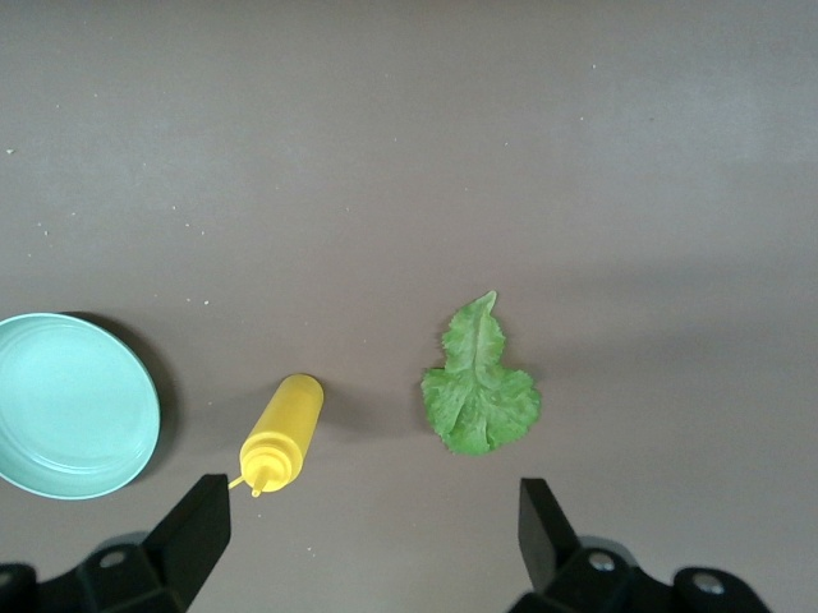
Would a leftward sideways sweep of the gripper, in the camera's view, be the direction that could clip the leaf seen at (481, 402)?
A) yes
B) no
B)
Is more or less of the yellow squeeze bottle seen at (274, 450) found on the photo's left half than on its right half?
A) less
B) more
B)
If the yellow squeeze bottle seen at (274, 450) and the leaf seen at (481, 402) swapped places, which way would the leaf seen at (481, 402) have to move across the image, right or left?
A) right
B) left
B)
